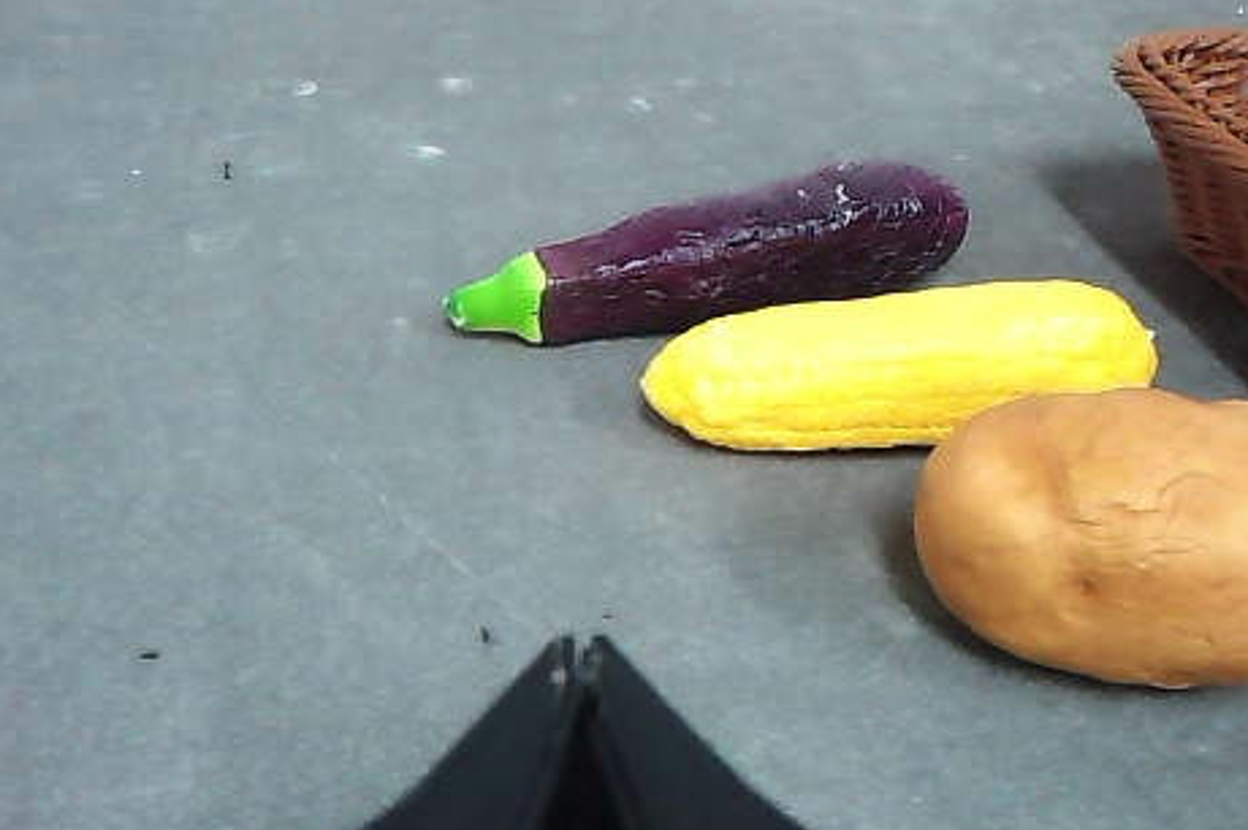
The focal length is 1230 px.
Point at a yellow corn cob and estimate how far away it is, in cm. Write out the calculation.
Pixel: (899, 364)
Edges: (647, 399), (1154, 341)
Apparent span = √((1154 − 647)² + (399 − 341)²) = 510 px
Actual span ≈ 13.5 cm
Distance = focal length × actual span ÷ apparent span = 1230 × 13.5 ÷ 510 = 32.6 cm
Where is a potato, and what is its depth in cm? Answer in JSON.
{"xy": [1157, 532], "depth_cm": 23.9}
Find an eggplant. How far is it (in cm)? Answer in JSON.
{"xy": [736, 245], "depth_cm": 37.4}
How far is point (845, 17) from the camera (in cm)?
62.5
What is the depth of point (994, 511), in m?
0.250
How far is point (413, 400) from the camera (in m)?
0.349
